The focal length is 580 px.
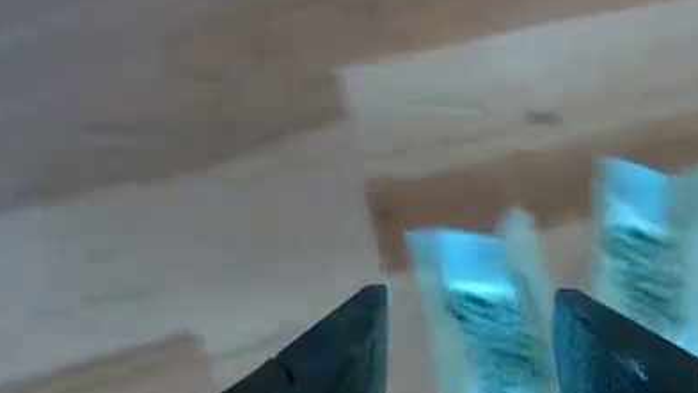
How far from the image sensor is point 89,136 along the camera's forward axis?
10.9 cm

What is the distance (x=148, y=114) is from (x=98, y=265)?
0.100 feet

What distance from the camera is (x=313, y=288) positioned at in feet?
0.40

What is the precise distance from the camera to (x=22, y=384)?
0.12m

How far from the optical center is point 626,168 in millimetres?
122

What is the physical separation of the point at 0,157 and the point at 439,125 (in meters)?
0.08

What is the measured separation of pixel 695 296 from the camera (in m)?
0.13

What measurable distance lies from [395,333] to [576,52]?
71 millimetres

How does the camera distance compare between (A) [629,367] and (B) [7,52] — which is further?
(B) [7,52]

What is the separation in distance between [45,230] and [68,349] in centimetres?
2.4

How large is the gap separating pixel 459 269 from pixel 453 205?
0.048 feet

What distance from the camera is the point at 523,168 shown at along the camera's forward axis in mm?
120

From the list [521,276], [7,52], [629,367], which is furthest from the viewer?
[521,276]

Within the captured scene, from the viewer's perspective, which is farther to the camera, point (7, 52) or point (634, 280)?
point (634, 280)

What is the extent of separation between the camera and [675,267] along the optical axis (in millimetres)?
128

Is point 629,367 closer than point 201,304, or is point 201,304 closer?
point 629,367

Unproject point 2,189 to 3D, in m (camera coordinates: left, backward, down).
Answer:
(0.060, -0.110, -0.001)

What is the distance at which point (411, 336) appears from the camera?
0.416ft

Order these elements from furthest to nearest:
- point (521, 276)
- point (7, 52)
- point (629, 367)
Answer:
point (521, 276)
point (7, 52)
point (629, 367)

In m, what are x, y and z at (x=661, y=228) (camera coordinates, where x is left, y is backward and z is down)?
(-0.073, -0.126, 0.007)

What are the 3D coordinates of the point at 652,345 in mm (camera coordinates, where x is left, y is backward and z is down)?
(-43, -76, 21)

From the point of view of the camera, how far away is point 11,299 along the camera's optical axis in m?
0.12
